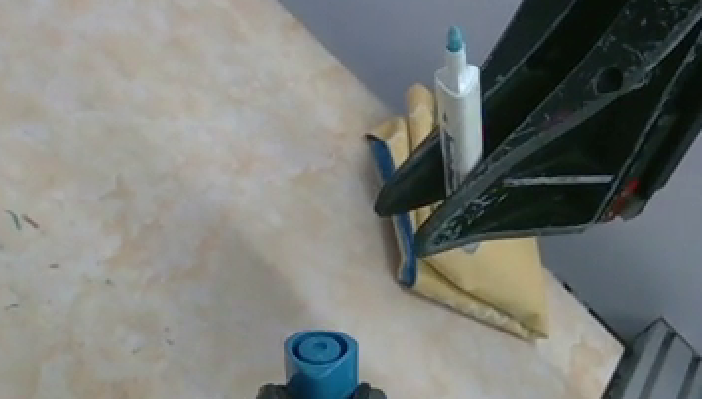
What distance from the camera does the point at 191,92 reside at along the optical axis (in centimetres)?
57.7

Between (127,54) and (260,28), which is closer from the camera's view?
(127,54)

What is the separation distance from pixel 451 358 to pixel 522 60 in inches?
11.48

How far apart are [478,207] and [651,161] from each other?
71mm

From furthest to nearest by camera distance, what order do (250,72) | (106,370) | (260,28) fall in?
(260,28) > (250,72) > (106,370)

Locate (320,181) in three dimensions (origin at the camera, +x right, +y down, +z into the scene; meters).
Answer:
(-0.022, -0.011, 0.593)

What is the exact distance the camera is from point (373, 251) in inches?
22.55

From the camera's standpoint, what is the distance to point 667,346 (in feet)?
2.33

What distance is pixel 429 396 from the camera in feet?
1.67

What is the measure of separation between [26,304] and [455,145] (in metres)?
0.23

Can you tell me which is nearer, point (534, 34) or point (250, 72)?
point (534, 34)

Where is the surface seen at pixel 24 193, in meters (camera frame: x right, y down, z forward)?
(-0.167, -0.003, 0.437)

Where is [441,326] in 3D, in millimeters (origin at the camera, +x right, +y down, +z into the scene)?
(59, 84, 560)

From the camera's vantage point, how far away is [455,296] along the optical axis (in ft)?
1.87

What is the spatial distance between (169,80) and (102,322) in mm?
213

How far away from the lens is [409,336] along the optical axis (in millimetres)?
536

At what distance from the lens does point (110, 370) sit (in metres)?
0.39

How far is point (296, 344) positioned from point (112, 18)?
486mm

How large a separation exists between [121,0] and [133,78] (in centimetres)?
8.1

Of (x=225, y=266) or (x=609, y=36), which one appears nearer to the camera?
(x=609, y=36)

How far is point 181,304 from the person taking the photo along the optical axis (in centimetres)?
44.6

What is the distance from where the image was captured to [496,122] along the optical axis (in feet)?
0.97

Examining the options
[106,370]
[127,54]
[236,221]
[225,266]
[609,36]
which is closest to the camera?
[609,36]
